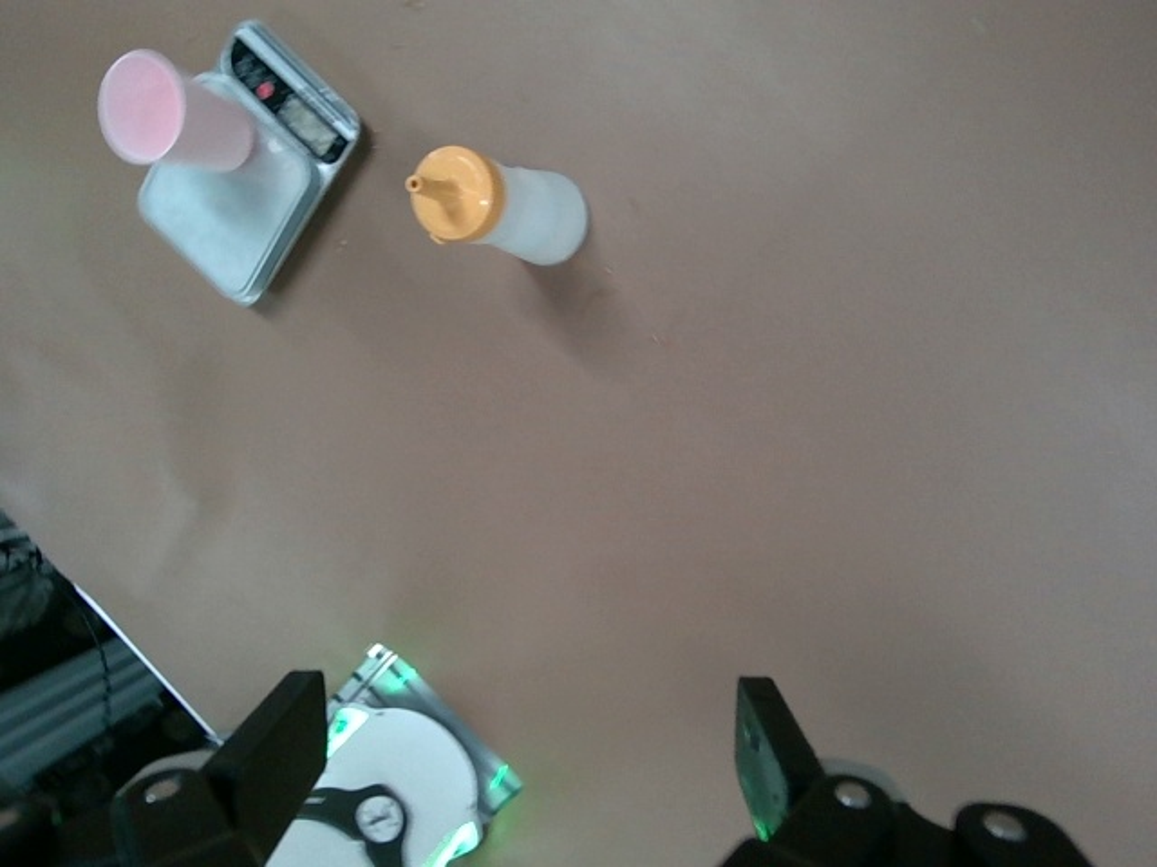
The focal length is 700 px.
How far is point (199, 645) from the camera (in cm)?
76.9
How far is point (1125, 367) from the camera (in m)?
0.456
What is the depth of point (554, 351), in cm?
57.6
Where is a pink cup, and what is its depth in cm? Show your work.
Position in the image: (158, 116)
Opposite edges: (146, 163), (197, 84)
Size in pixels = √((197 − 146)² + (163 − 84)²) = 94 px
Physical size ≈ 7.0 cm
Distance from the camera = focal length × physical size / size in pixels = 700 × 7.0 / 94 = 52.1 cm
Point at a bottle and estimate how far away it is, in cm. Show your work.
Position in the image: (528, 212)
Opposite edges: (488, 242), (504, 166)
Size in pixels = √((504 − 488)² + (242 − 166)²) = 78 px
Physical size ≈ 4.7 cm
Distance from the camera = focal length × physical size / size in pixels = 700 × 4.7 / 78 = 42.2 cm
